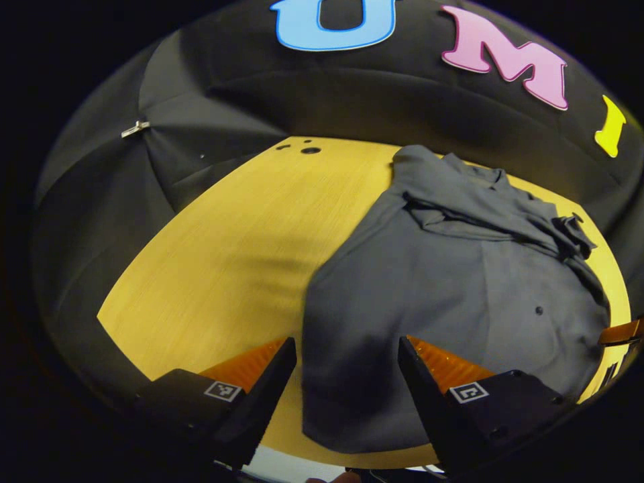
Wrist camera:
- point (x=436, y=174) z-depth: 0.31 m
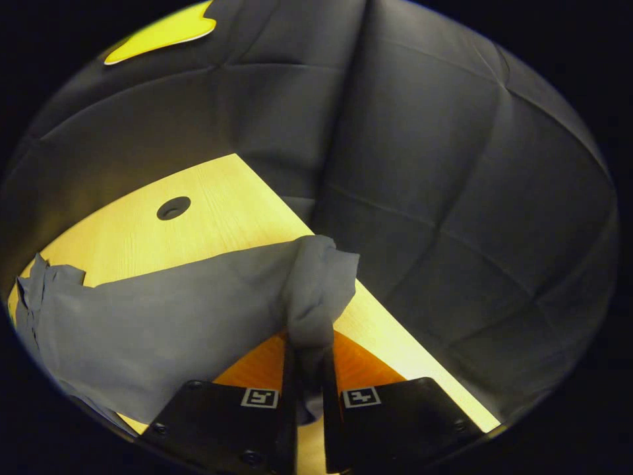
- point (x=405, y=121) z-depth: 0.28 m
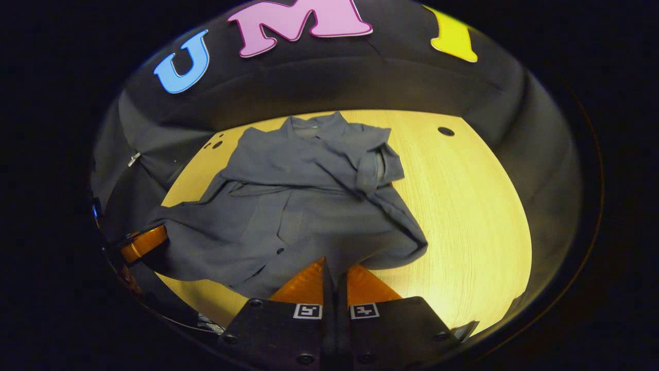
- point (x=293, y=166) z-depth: 0.33 m
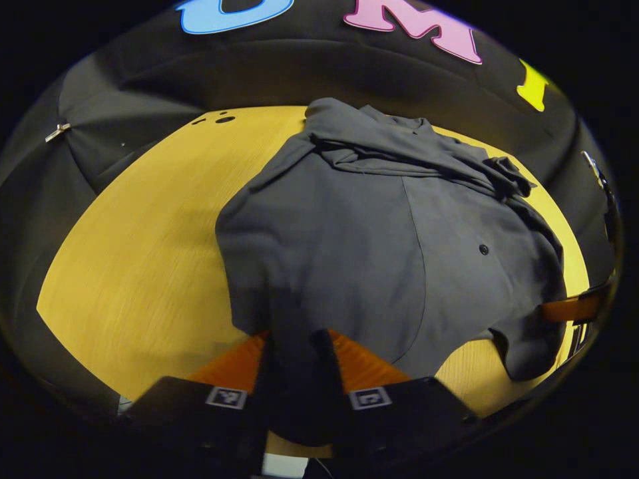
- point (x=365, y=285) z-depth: 0.17 m
